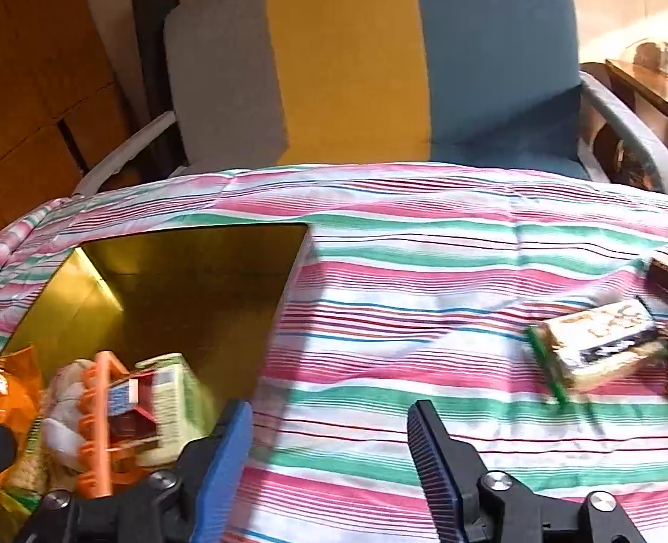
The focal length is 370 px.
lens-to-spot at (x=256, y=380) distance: 7 inches.
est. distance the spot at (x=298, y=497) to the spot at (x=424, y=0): 36 inches.
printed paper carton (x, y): (x=172, y=400)
